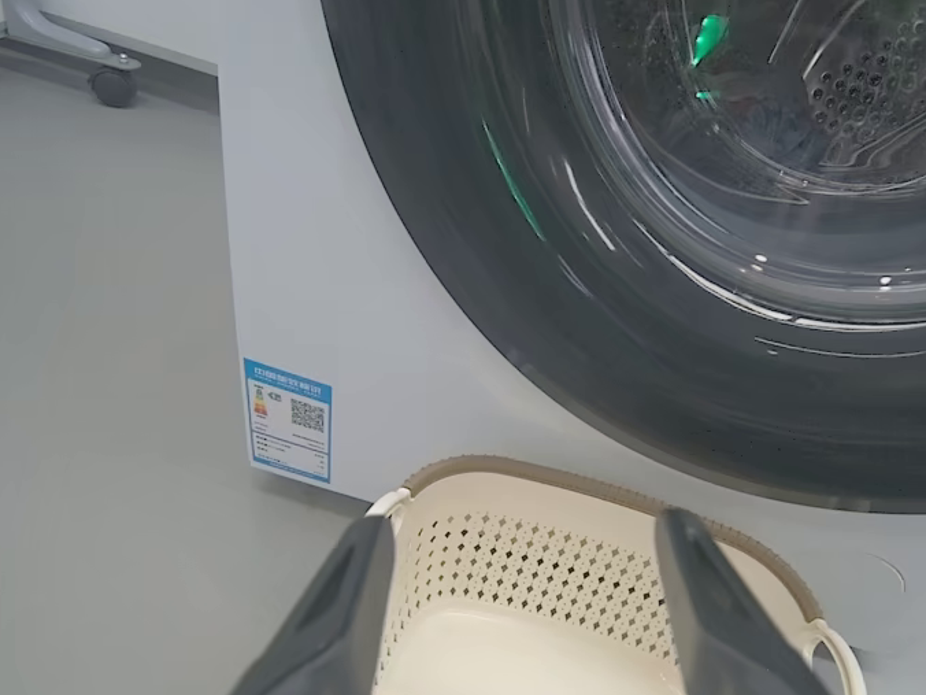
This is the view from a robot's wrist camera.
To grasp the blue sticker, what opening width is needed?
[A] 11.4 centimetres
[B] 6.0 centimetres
B

